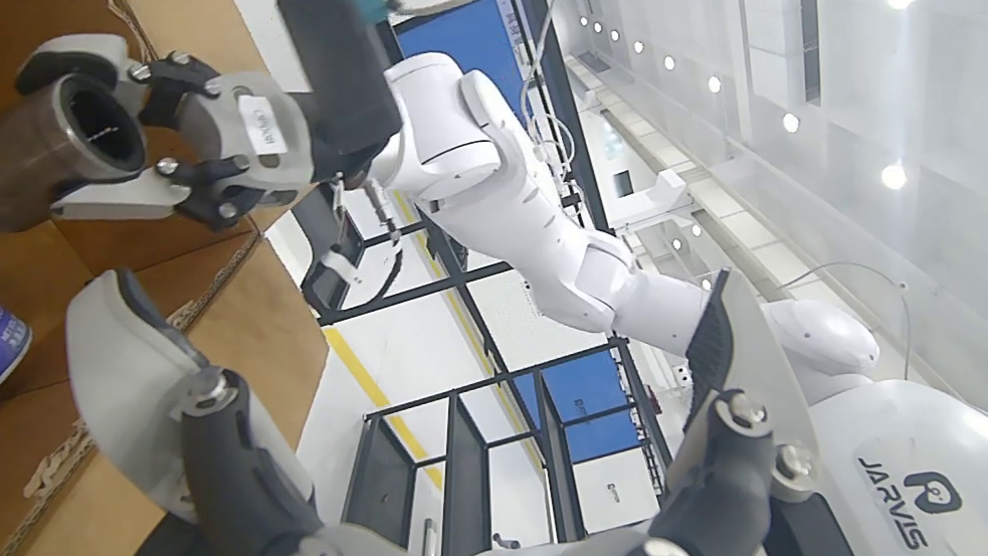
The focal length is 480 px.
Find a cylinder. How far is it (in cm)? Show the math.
Position in the image: (5, 173)
Edge pixels: (17, 105), (61, 195)
Size in pixels = √((61 - 17)² + (195 - 105)²) = 100 px
Physical size ≈ 4.0 cm
Depth = focal length × physical size / size in pixels = 480 × 4.0 / 100 = 19.2 cm
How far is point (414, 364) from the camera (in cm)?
264.1
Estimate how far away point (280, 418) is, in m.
0.33
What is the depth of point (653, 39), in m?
6.64
